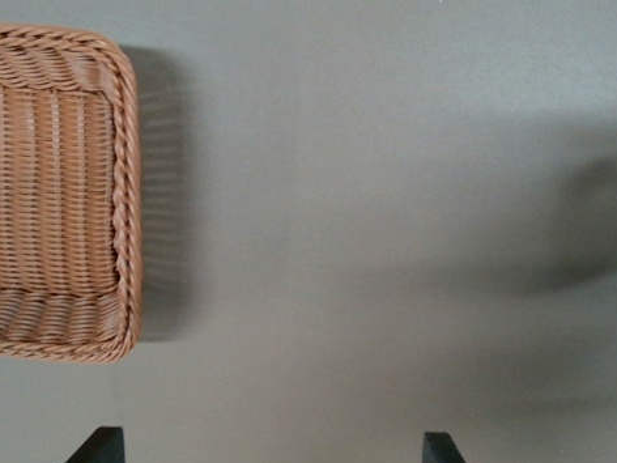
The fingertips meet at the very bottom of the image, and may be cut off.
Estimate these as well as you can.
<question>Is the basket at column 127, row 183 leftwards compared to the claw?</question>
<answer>Yes.</answer>
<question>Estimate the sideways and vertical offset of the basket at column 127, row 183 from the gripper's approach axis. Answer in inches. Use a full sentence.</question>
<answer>To center the basket at column 127, row 183 on the tool axis, the gripper moves 4.7 in to the left and 4.1 in up.</answer>
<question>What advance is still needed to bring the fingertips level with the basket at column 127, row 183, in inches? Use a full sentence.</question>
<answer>The forward distance from the fingertips along the tool axis to the basket at column 127, row 183 is 8.2 in.</answer>
